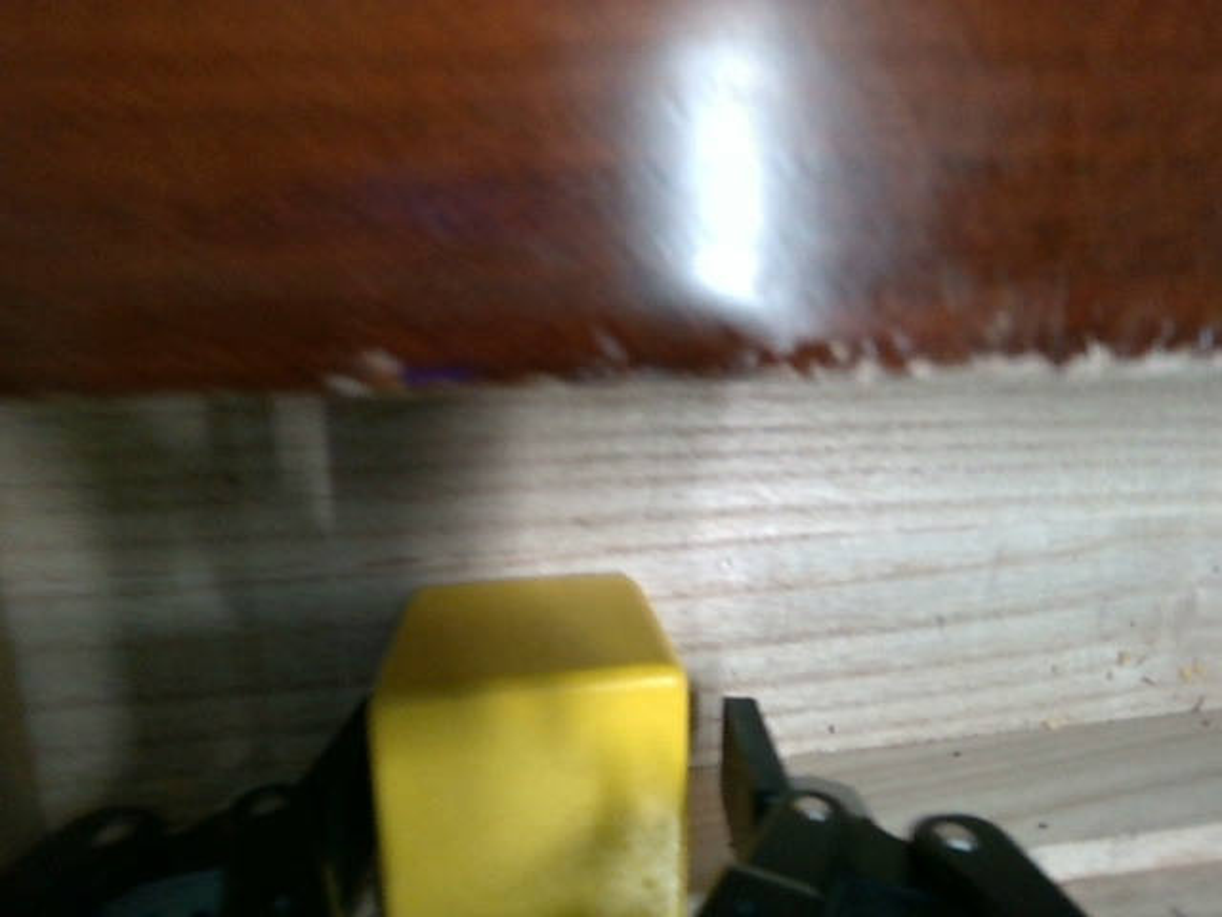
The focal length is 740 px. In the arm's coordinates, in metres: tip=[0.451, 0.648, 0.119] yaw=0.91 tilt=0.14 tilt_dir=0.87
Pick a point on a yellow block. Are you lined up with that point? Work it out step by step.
Yellow block: at (527, 715)
Going straight down, the gripper lands at: (567, 730)
Gap right in the picture ~ -0.010 m
Gap up in the picture ~ 0.025 m
Picture right, in the arm's axes = (cos(yaw), sin(yaw)) = (cos(0.91), sin(0.91)) = (0.614, 0.790)
Picture up, in the arm's axes = (-sin(yaw), cos(yaw)) = (-0.790, 0.614)
Move = gap right * picture right + gap up * picture up = -0.010 * (0.614, 0.790) + 0.025 * (-0.790, 0.614) = (-0.026, 0.007) m
Goal = tip + move = (0.451, 0.648) + (-0.026, 0.007) = (0.425, 0.655) m
Distance to move = sqrt((-0.026)**2 + 0.007**2) = 0.027 m
Lined up (within 0.02 m)? 0.027 >= 0.02, so no
